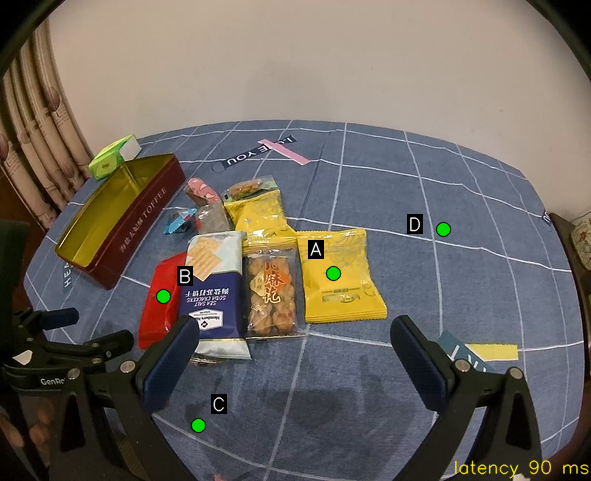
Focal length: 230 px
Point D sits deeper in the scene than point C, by 4.0 inches.
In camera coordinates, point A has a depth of 7.7 inches.
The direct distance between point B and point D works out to 12.8 inches.
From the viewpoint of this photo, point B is 7.7 inches away.
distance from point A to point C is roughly 7.1 inches
